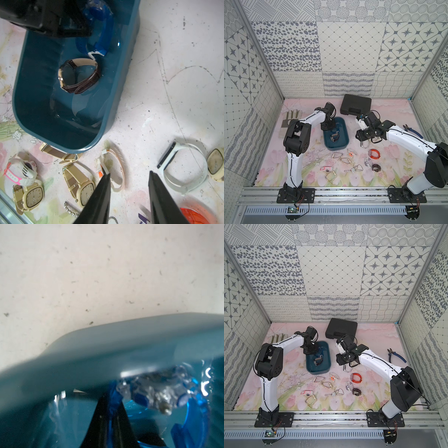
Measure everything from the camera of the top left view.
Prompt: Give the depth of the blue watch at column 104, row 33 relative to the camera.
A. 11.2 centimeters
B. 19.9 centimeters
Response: B

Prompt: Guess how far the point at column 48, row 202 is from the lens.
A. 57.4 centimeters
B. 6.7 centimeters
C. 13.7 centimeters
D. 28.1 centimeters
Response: D

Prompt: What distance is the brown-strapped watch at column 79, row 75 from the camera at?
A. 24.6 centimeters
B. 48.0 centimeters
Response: A

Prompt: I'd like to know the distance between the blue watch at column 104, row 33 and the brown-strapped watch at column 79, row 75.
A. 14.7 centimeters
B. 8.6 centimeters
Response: B

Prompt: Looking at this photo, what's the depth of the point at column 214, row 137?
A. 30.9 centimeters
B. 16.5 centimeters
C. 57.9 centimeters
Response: B

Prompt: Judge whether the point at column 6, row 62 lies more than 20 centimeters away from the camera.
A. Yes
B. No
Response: A

